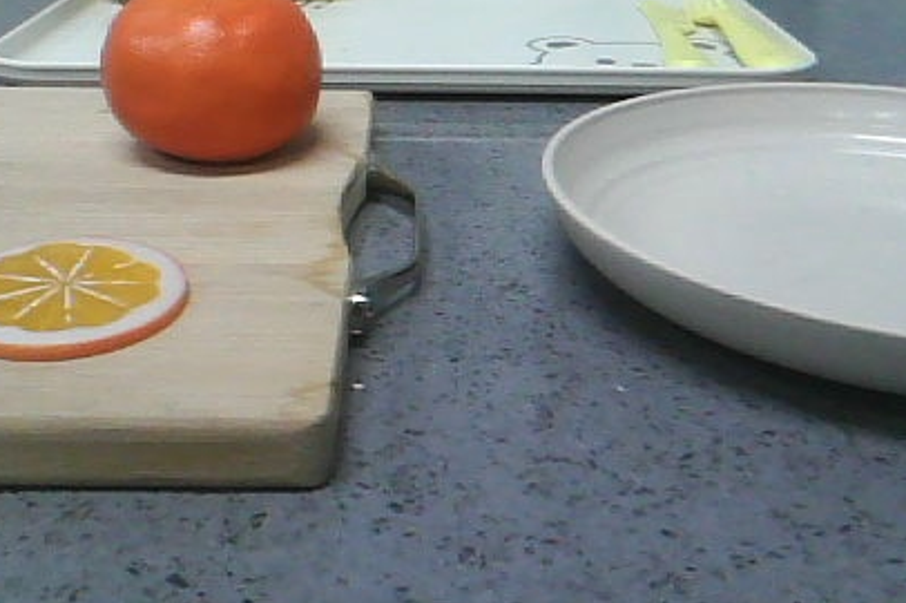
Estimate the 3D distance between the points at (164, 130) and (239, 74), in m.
0.030
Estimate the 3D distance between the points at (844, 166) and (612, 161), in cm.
8.7
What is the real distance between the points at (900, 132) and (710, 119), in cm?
6.6
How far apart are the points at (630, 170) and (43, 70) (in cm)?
26.2
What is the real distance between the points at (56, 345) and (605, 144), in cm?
20.4
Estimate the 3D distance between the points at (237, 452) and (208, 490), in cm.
1.1
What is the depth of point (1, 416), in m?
0.220
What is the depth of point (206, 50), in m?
0.328
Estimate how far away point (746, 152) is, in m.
0.391
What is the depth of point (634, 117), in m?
0.381
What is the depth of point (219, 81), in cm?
33.0
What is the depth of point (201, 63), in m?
0.328
